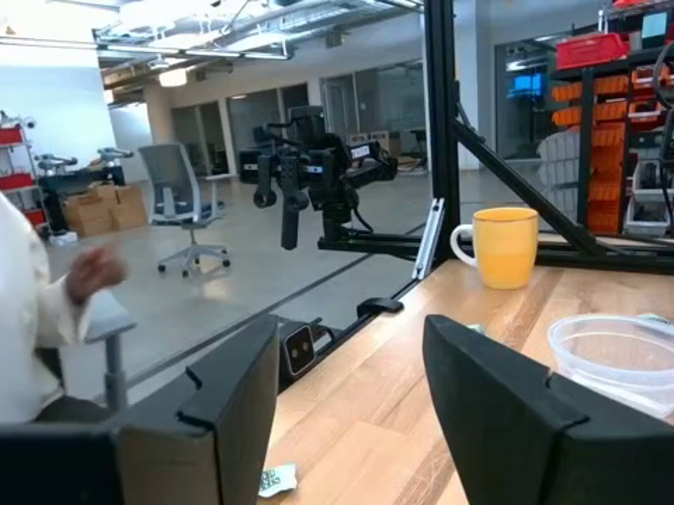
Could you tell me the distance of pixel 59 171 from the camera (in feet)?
15.670

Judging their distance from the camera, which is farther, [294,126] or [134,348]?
[134,348]

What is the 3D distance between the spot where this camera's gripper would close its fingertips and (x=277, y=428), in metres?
0.321

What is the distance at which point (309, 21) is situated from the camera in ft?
16.940

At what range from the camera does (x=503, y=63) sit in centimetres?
486.1

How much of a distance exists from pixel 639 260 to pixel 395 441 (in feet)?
1.624

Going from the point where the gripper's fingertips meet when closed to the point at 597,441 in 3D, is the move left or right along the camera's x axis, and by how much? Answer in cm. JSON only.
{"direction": "right", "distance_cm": 2.8}

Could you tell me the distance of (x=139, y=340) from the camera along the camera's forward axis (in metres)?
2.529

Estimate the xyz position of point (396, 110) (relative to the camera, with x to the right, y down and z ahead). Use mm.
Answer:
(657, -1602, 5169)

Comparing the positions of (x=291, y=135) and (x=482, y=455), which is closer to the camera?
(x=482, y=455)

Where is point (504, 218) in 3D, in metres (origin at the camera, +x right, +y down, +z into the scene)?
(0.238, -0.049, 0.666)

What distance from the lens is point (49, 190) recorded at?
4714mm

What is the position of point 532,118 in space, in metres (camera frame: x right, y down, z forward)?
(2.014, -1.388, 4.839)

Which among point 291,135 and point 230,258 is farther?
point 230,258

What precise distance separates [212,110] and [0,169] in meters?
2.312

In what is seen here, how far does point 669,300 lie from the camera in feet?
1.867

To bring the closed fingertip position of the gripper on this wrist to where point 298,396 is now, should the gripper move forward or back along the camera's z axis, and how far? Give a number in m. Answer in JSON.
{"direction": "forward", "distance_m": 0.330}

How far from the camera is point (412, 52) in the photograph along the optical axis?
505.4 cm

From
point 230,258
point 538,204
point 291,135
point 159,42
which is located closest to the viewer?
point 538,204

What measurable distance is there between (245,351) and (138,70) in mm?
5873

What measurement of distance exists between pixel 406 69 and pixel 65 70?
375.8 cm

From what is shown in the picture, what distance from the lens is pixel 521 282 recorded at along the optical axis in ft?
2.139

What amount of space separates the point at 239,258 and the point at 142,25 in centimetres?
306.3

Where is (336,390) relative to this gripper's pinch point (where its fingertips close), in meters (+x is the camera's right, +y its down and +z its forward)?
(-0.004, 0.117, 0.336)

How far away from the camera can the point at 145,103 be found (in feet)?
16.984

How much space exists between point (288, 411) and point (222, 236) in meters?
4.554

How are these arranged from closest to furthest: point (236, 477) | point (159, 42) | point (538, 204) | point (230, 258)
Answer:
point (236, 477) < point (538, 204) < point (230, 258) < point (159, 42)
